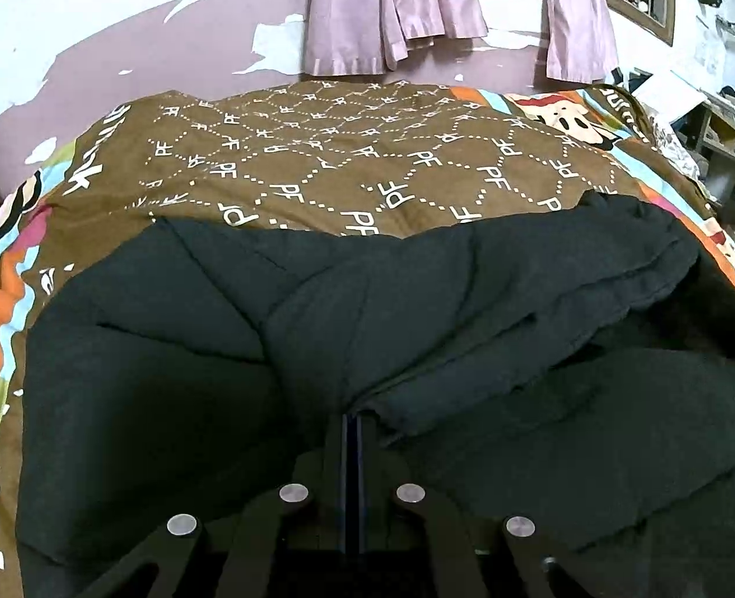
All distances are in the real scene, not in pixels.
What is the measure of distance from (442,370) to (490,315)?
0.099ft

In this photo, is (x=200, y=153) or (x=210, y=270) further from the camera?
(x=200, y=153)

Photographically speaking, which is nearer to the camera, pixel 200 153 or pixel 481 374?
pixel 481 374

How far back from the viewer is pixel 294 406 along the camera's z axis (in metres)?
0.119

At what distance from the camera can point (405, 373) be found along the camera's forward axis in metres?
0.120

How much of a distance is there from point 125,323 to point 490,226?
0.556ft

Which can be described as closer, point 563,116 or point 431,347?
point 431,347

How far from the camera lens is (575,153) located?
366mm

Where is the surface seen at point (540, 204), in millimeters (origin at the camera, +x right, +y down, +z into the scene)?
(174, -97, 323)

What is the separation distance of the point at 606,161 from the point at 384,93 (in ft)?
1.619

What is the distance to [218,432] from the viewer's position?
0.362ft

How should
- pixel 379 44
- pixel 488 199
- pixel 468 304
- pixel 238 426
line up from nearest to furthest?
pixel 238 426, pixel 468 304, pixel 488 199, pixel 379 44

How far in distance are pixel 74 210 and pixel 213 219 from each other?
0.311 meters

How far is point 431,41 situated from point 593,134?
1.529 feet

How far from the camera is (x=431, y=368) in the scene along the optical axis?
118 mm

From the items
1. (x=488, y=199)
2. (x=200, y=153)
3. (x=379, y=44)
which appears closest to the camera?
(x=488, y=199)

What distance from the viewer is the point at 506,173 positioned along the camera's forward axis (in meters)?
0.340

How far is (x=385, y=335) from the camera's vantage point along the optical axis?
128 mm

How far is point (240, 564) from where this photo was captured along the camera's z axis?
0.155 feet

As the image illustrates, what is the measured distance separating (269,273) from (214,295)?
0.026 meters

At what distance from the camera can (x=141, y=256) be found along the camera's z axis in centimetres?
14.1

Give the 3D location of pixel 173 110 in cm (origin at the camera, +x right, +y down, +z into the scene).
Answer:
(-31.2, -32.2, 47.2)

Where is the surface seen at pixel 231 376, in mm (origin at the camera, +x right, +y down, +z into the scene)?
(-50, 28, 123)
